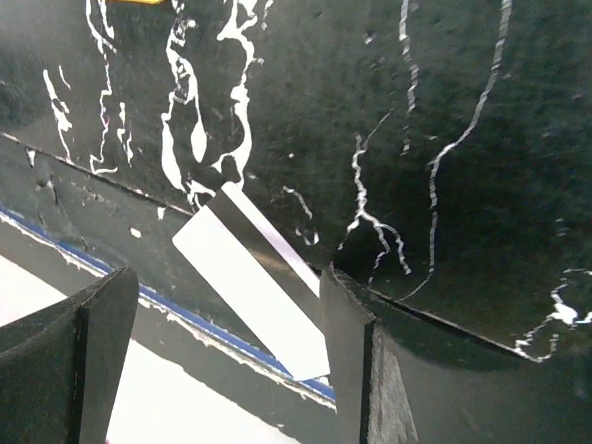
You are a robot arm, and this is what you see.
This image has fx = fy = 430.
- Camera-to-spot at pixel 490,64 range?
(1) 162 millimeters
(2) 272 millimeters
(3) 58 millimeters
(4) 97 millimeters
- 4
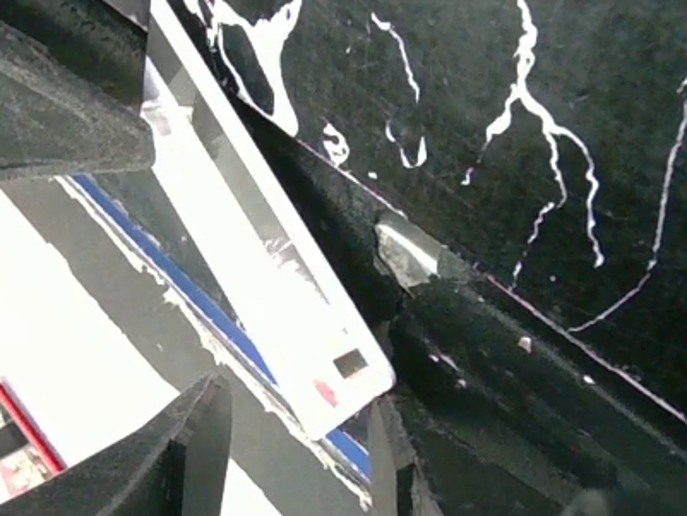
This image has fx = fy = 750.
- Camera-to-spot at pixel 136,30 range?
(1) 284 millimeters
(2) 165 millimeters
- 2
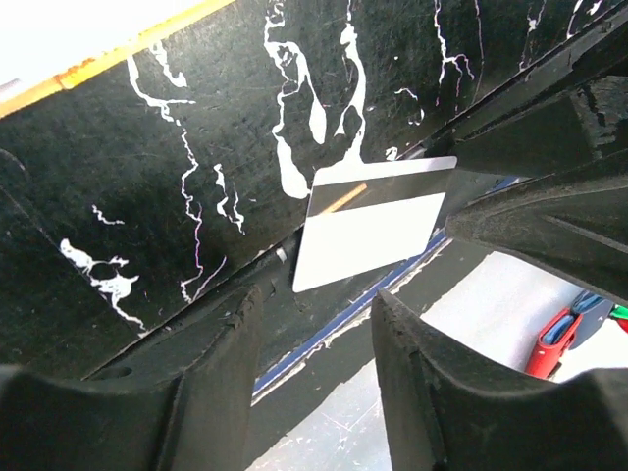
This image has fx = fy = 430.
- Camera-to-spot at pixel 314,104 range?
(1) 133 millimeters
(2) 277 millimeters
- 1
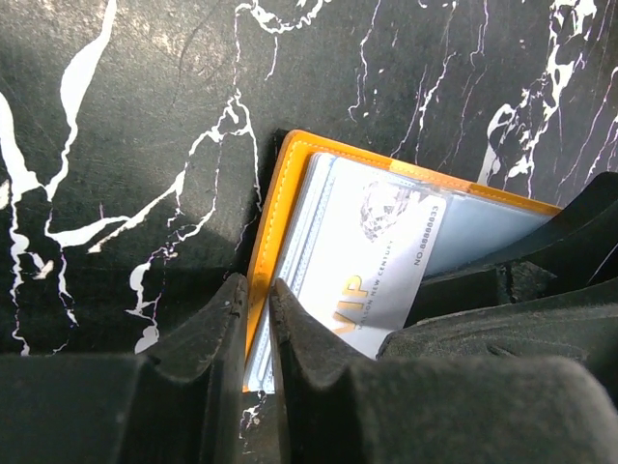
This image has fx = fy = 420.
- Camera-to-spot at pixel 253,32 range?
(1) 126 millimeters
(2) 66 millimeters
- 1
